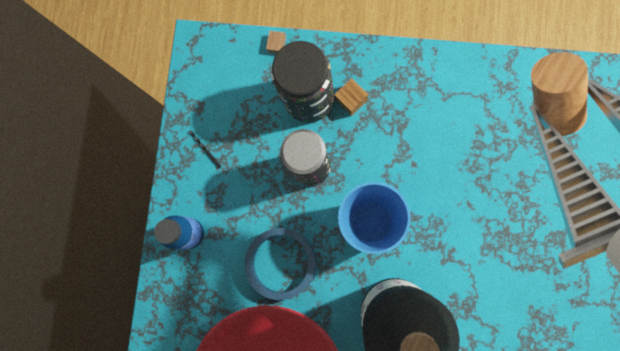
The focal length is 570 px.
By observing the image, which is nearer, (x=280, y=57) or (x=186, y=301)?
(x=280, y=57)

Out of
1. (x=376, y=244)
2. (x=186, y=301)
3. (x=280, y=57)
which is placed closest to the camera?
(x=280, y=57)

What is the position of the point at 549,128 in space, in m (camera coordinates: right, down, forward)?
(0.168, -0.033, 0.397)

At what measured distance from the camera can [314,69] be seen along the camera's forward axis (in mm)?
657

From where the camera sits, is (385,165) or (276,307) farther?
(385,165)

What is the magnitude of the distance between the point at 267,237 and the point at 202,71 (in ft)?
0.854

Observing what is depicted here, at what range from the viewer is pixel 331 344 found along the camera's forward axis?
693 mm

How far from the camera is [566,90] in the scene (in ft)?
1.260

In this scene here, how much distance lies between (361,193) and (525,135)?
249 mm

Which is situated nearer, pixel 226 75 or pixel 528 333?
pixel 528 333

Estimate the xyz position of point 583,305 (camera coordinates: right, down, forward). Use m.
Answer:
(0.355, 0.168, 0.734)

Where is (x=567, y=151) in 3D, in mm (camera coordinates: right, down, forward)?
(174, -17, 383)

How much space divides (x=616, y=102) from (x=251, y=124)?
504mm

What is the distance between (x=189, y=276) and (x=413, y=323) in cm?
39.3

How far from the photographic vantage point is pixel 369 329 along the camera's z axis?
51.8 centimetres

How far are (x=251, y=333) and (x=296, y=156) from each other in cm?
25.7

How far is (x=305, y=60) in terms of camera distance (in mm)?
659

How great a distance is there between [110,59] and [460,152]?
4.337ft

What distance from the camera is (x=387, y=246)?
67.5 cm

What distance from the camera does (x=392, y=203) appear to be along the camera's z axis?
71.5 cm

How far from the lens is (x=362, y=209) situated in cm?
76.8

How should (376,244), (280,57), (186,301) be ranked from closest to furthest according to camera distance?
(280,57)
(376,244)
(186,301)

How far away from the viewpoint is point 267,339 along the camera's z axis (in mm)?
754
